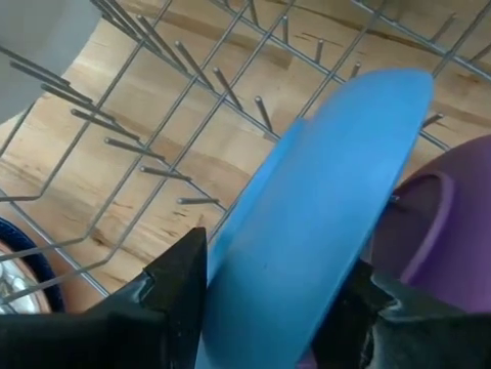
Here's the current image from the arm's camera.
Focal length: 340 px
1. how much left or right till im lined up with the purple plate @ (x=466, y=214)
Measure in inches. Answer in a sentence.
In the left-right direction, the purple plate @ (x=466, y=214) is displaced from the claw by 3.2 inches right.
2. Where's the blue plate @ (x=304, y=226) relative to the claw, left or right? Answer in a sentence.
To reach the blue plate @ (x=304, y=226), the hand has to go right.
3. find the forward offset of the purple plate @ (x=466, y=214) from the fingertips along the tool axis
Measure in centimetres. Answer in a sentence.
To be level with the purple plate @ (x=466, y=214), the gripper must still advance 1.6 centimetres.
